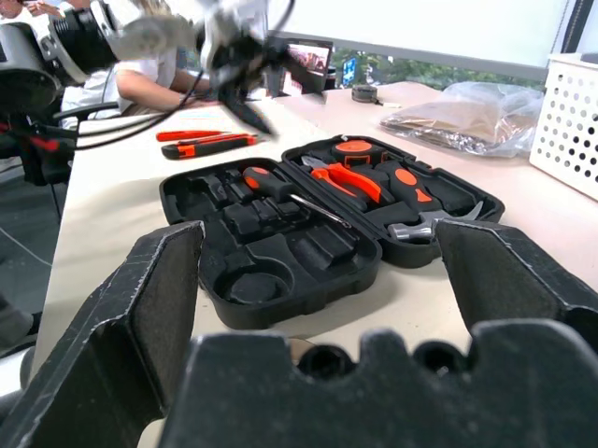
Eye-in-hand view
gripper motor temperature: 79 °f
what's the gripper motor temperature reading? 79 °f
From this vantage point, how far off is the spot at pixel column 232, row 176? No need to be exact. Spell it out. Four hundred twenty-nine millimetres.
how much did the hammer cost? can't tell from the photo
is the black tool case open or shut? the tool case is lying open on the table.
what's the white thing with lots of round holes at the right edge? a plastic basket
am i right that the spot at pixel column 448, row 246 is further from camera than the spot at pixel column 83, row 29
Answer yes or no. No.
Estimate the distance from the camera to the spot at pixel column 153, row 83. No need to be exact. Spell it out. One thousand one hundred two millimetres.
farther from camera: the spot at pixel column 367, row 378 than the spot at pixel column 210, row 144? Answer yes or no. No.
